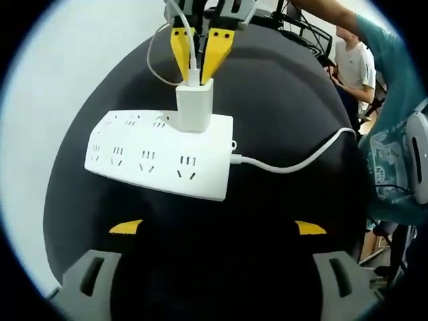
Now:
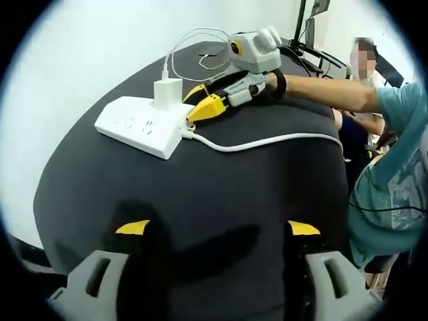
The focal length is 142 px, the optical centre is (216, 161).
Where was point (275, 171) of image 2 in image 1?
[323, 180]
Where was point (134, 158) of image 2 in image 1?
[173, 209]
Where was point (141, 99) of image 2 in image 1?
[144, 114]
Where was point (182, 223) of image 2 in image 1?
[265, 260]
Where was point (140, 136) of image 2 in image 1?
[178, 183]
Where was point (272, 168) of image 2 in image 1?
[321, 178]
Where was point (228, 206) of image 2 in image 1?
hidden
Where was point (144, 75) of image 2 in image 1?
[124, 74]
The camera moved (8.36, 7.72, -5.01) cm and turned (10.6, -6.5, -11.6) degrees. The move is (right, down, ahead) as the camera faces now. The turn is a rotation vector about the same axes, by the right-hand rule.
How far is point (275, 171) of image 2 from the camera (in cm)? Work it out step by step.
In image 1: (323, 180)
Lens distortion: too large to triangulate
Estimated depth ≈ 18.8 cm
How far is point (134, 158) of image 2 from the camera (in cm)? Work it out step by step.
In image 1: (173, 209)
Lens distortion: too large to triangulate
Estimated depth ≈ 19.6 cm
